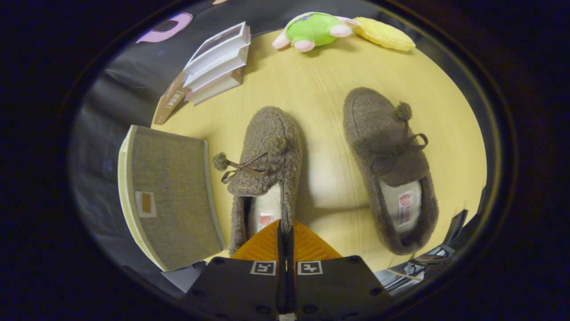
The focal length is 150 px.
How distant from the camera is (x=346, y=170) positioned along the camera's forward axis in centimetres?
19.7

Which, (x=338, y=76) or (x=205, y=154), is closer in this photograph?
(x=338, y=76)

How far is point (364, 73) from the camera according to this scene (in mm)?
193

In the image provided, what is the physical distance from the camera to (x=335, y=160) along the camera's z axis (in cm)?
20.2

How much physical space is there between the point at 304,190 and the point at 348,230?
9.9 centimetres

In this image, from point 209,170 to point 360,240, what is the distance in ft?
1.033

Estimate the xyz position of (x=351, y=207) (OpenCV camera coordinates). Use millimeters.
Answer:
(90, 68, 189)

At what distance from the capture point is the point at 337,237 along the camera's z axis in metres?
0.190

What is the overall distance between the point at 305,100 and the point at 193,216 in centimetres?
30.2

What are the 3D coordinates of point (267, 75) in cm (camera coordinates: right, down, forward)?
(-4.5, -22.5, 25.5)

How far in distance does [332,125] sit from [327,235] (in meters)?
0.191

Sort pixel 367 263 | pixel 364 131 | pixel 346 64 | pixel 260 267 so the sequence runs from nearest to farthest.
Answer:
pixel 260 267
pixel 364 131
pixel 367 263
pixel 346 64

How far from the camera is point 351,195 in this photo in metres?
0.191

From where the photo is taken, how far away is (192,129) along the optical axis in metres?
0.308

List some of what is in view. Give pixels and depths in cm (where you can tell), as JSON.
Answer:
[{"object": "counter", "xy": [320, 76], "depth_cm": 21.9}, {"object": "green plush toy", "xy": [311, 30]}, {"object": "yellow plush", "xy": [385, 33]}]

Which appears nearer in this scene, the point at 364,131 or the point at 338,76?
the point at 364,131

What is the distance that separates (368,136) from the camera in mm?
131

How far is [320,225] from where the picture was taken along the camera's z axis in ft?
0.655
